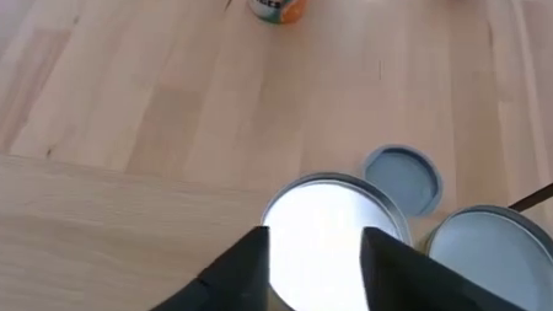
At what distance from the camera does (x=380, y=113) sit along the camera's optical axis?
0.378m

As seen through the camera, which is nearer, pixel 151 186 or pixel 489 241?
pixel 489 241

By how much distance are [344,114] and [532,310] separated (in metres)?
0.236

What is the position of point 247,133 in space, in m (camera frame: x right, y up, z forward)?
(-0.025, 0.019, 0.353)

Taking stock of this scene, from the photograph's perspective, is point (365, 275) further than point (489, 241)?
No

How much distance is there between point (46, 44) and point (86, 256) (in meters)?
0.231

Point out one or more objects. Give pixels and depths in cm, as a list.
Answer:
- shiny lid (325,248): 16.9 cm

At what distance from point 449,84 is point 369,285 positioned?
0.359 meters

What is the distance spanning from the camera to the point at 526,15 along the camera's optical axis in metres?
0.464

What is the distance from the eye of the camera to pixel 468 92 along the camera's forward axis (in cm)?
40.1

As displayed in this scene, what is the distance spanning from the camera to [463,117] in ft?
1.268

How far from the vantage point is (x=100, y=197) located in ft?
0.877

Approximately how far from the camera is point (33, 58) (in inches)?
14.46

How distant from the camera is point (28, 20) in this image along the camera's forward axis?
38.7 centimetres

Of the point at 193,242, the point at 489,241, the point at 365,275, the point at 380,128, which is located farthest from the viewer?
the point at 380,128

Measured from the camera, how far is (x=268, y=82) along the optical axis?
38.1 centimetres

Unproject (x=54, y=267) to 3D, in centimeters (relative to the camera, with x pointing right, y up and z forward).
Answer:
(-13.7, -6.9, 24.2)

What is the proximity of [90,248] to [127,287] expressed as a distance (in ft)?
0.115
